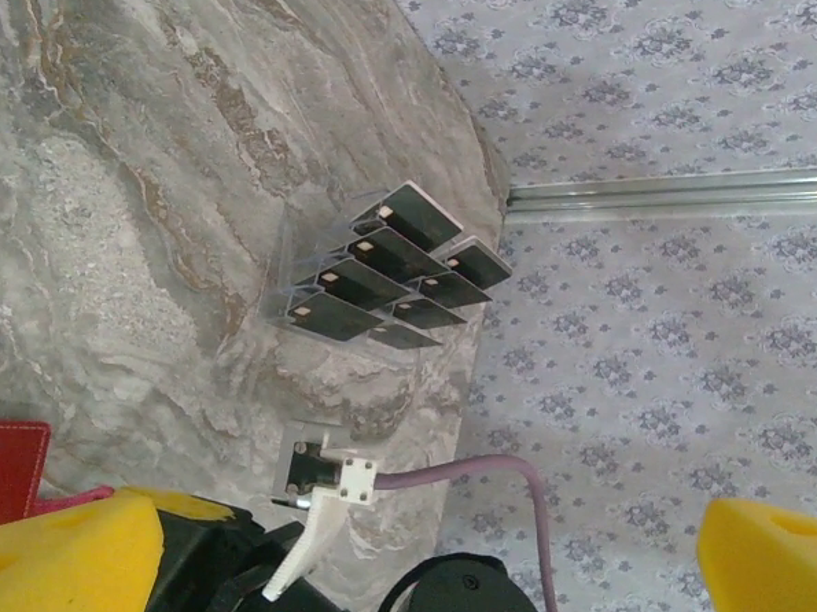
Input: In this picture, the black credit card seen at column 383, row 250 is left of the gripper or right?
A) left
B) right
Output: A
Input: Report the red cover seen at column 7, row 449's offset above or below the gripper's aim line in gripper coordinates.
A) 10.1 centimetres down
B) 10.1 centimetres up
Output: A
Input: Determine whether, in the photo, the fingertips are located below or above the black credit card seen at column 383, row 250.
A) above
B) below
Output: B
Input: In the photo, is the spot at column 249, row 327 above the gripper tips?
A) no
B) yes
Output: B
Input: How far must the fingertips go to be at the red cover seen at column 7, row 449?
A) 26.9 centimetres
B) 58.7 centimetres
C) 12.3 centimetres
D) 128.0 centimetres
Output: A
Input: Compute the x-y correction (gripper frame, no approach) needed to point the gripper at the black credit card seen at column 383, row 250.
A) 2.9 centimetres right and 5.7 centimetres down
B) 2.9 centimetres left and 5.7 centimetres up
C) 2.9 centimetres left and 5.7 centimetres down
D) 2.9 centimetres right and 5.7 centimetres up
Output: C
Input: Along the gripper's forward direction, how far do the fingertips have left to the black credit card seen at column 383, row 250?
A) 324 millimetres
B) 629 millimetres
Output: A
